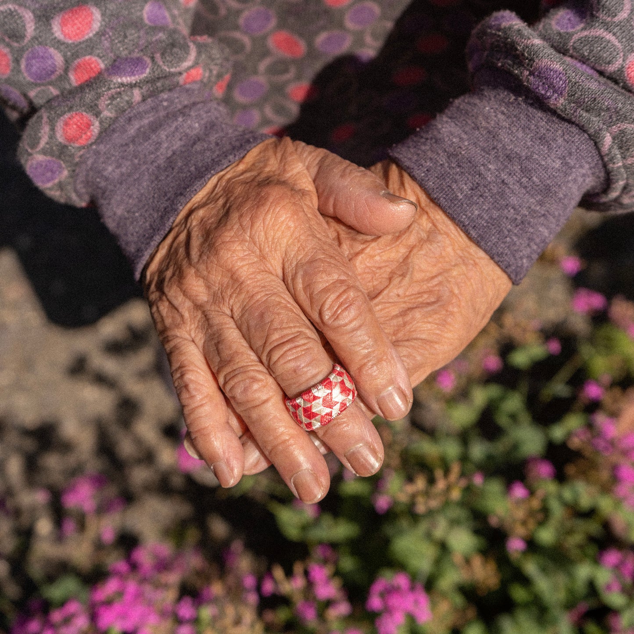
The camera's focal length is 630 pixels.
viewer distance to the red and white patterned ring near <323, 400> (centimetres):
19.8
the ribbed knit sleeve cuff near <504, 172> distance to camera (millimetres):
215
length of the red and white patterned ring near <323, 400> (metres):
0.022
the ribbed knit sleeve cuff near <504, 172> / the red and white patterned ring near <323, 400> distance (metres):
0.099
